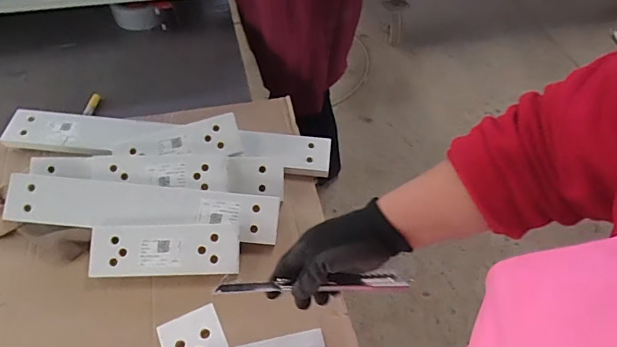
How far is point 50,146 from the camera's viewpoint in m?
0.747

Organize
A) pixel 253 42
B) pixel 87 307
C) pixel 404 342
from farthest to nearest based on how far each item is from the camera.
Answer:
pixel 404 342
pixel 253 42
pixel 87 307

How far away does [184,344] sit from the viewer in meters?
0.515

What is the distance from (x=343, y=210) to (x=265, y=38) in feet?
2.255

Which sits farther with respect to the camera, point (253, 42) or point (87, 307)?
point (253, 42)

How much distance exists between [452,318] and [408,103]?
0.871 metres

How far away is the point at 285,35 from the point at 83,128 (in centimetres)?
45.4

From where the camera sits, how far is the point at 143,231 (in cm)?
62.7

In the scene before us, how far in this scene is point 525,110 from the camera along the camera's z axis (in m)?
0.388

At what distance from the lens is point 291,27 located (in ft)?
3.137

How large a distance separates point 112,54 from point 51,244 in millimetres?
514

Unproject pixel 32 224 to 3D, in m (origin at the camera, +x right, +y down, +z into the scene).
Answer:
(-0.399, 0.074, 0.650)

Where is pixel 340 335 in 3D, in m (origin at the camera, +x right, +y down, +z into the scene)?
(0.041, 0.212, 0.588)

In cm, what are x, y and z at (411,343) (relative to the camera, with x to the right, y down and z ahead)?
(28.9, 48.0, 126.5)

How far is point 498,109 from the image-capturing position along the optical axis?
6.145 feet

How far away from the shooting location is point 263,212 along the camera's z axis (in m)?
0.661

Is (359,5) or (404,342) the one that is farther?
(404,342)

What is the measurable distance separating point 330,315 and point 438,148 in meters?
1.275

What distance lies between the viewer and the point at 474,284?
133.9 cm

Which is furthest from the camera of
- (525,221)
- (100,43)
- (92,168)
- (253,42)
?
(253,42)

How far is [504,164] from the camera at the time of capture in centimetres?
36.4

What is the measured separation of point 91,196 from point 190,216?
5.80 inches

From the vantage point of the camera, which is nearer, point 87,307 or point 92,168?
point 87,307
